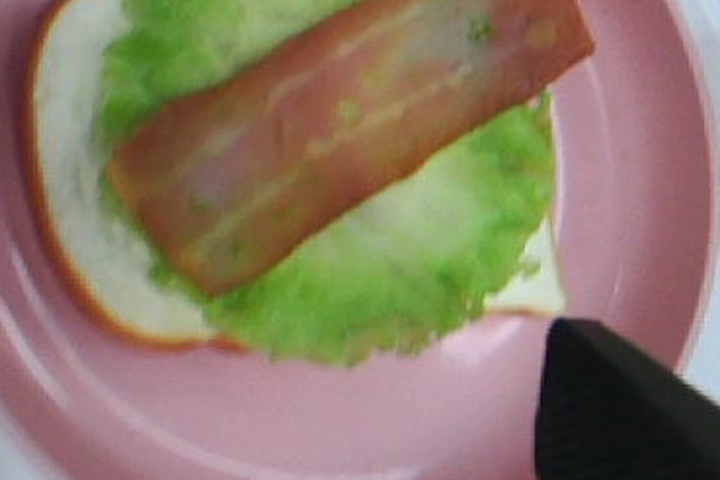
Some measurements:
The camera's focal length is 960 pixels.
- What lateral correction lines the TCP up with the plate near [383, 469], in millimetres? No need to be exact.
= 36 right
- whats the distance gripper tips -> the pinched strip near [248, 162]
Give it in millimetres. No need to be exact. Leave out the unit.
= 98
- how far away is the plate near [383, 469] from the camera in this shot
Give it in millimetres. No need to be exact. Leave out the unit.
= 251
